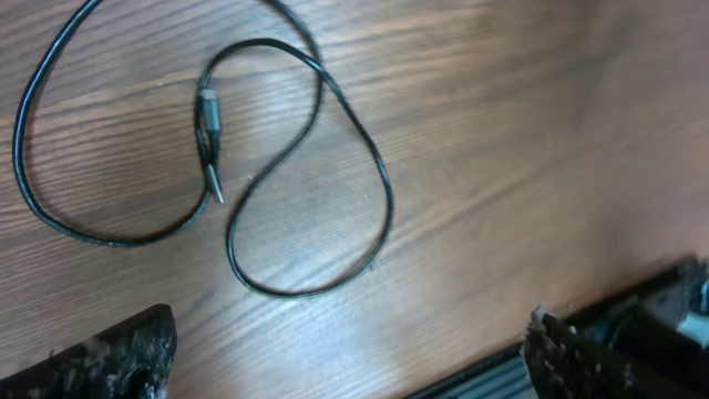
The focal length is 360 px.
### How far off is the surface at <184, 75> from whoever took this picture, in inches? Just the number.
10

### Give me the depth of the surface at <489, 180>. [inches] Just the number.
14

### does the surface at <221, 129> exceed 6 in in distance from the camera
yes

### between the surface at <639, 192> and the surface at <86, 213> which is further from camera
surface at <639, 192>

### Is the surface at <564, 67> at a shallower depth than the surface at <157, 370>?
no

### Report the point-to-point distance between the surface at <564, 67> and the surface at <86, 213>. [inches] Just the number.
16

